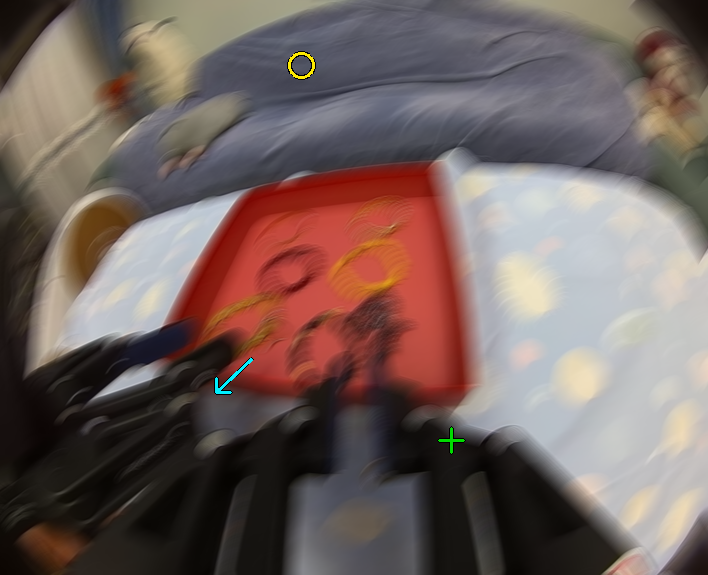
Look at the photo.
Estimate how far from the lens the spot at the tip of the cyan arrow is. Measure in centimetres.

21 cm

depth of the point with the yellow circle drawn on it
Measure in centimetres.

87 cm

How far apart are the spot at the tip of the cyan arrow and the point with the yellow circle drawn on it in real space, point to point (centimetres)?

129 cm

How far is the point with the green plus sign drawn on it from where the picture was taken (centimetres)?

7 cm

